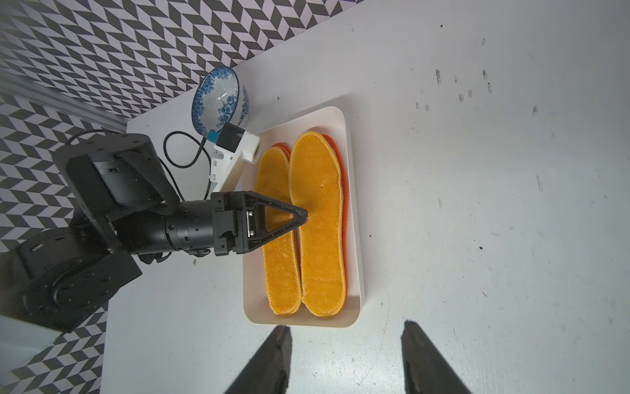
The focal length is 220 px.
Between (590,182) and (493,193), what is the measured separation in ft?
0.26

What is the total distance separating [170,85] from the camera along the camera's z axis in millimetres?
529

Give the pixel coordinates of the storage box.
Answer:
(354,258)

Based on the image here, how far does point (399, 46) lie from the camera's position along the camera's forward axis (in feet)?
1.03

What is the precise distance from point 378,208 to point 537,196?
0.540ft

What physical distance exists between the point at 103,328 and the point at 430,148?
32.77 inches

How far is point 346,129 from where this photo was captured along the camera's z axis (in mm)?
300

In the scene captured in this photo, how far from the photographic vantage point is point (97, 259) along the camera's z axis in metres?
0.21

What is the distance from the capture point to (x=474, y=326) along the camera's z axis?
235 mm

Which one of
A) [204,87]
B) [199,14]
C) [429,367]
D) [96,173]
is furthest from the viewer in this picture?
[204,87]

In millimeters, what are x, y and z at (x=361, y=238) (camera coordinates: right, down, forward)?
(43, 42, 300)

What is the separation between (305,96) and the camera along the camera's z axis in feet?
1.23

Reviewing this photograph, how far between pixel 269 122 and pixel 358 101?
17.0 cm

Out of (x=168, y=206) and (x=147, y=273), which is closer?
(x=168, y=206)

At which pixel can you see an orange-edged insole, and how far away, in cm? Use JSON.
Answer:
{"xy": [344, 191], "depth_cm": 31.0}

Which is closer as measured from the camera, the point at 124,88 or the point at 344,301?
the point at 344,301

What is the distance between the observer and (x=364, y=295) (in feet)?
0.92

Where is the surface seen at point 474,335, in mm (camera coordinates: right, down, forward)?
(153, 129, 234)

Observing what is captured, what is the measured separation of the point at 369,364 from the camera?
0.904 feet
